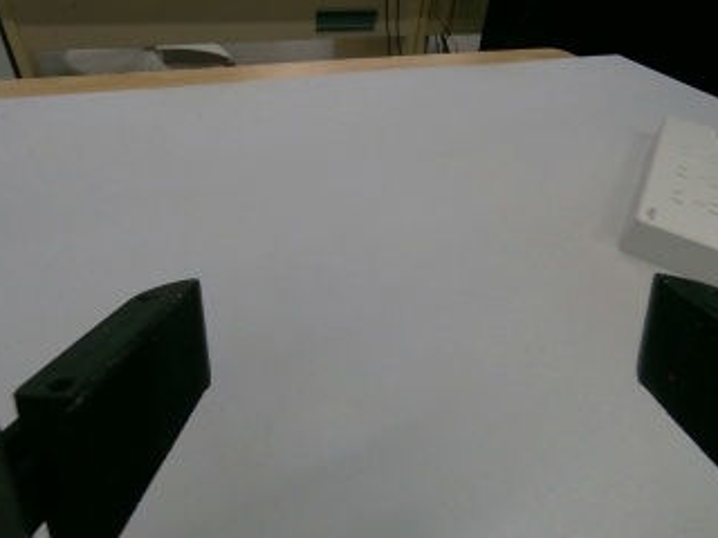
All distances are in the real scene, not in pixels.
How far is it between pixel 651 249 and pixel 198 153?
292 millimetres

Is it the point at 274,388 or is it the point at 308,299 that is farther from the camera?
the point at 308,299

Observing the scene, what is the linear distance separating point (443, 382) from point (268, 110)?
0.278 m

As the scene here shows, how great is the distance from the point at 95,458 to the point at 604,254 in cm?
29.1

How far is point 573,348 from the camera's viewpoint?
0.738ft

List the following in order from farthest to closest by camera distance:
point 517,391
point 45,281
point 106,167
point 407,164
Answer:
point 407,164 > point 106,167 > point 45,281 > point 517,391

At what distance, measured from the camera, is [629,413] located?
200 millimetres

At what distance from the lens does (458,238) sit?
284mm

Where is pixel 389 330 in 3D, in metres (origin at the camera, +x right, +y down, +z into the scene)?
(0.014, 0.028, 0.222)

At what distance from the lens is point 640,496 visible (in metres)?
0.172

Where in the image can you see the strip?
(712, 202)

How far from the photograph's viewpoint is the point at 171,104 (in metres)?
0.382

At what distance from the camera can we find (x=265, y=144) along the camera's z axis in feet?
1.141

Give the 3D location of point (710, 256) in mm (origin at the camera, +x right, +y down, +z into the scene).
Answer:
(198, -7, 268)

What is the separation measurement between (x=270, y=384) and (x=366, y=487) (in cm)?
5.5

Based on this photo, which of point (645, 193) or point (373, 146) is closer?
point (645, 193)

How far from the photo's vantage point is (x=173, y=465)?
0.538ft

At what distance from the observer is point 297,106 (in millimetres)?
405
